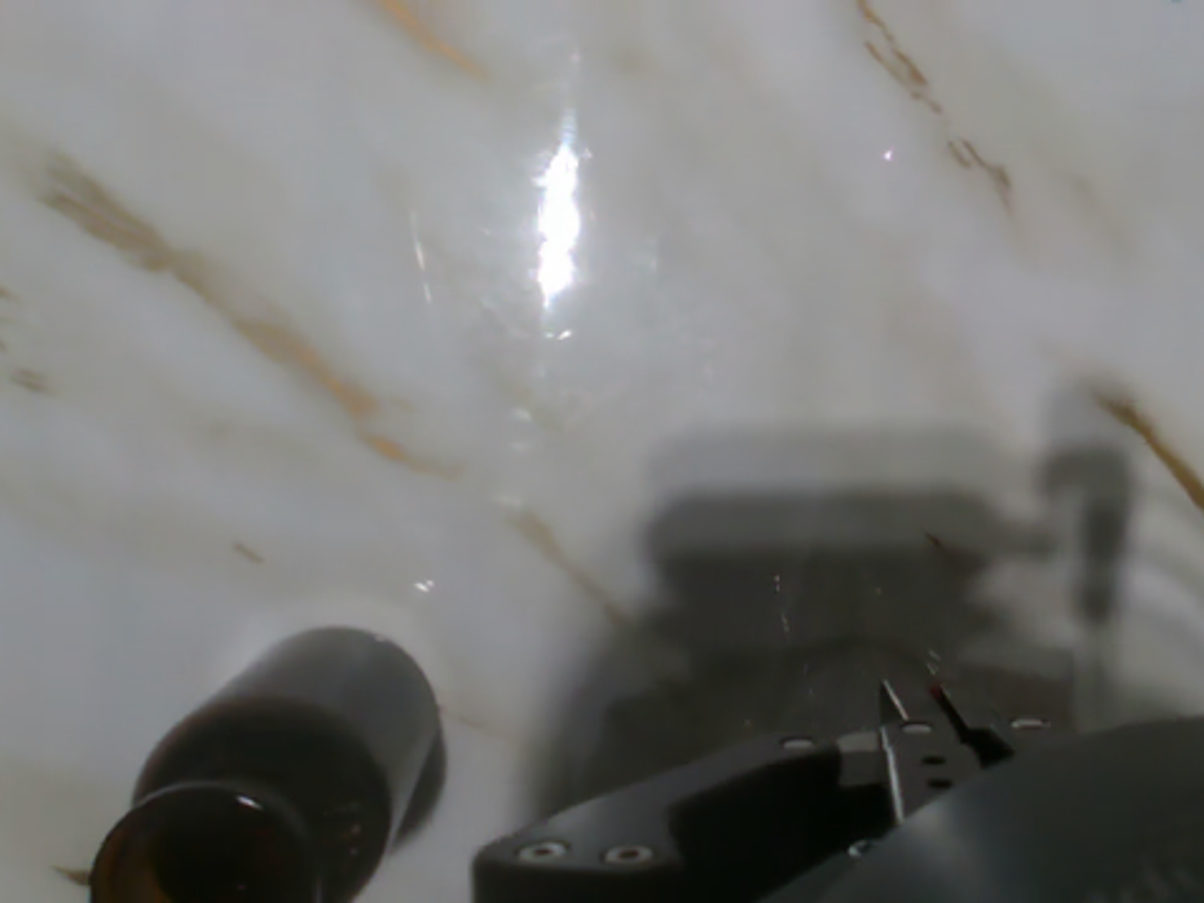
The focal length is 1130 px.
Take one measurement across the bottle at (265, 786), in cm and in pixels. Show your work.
Actual size ≈ 5.3 cm
Edges: (171, 730), (382, 857)
Size in the image = √((382 − 171)² + (857 − 730)²) = 246 px
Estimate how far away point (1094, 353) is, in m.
0.34
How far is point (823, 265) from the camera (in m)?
0.32
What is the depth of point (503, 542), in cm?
32.2
